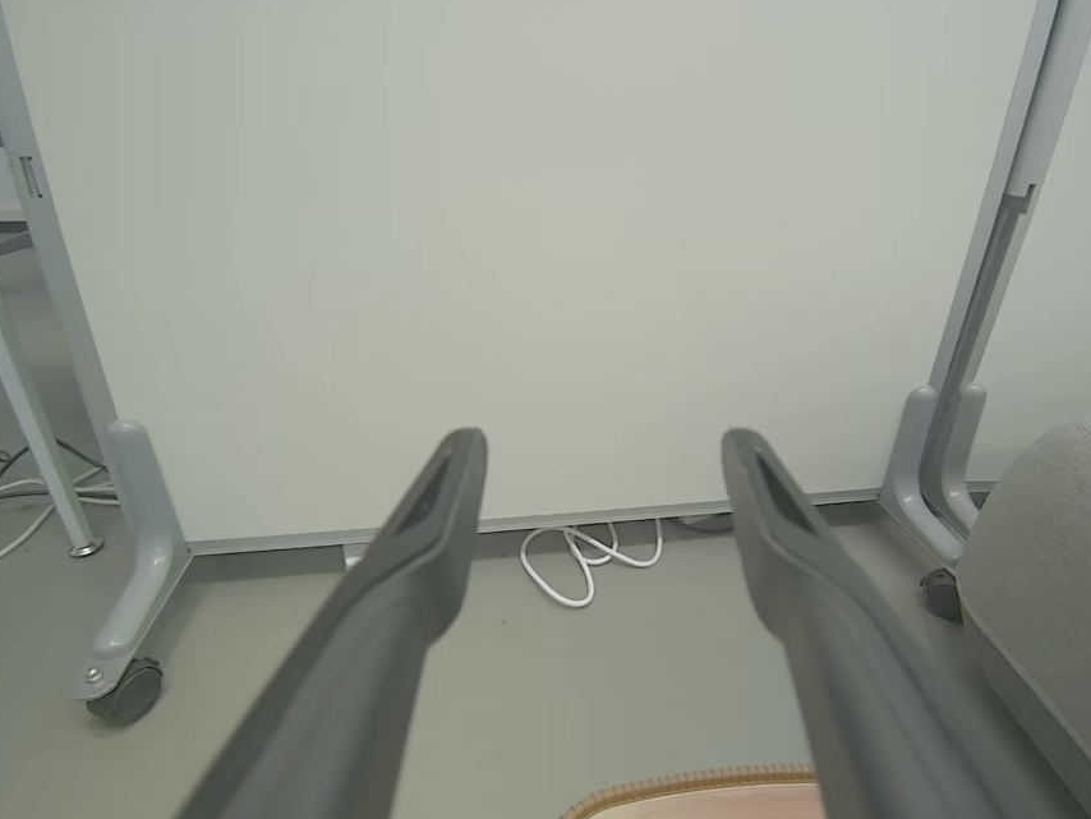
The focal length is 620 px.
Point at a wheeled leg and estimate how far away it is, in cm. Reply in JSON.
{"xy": [116, 680], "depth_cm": 57.3}
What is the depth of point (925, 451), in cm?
89.4
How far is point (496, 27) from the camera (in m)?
0.549
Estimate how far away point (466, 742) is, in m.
0.606
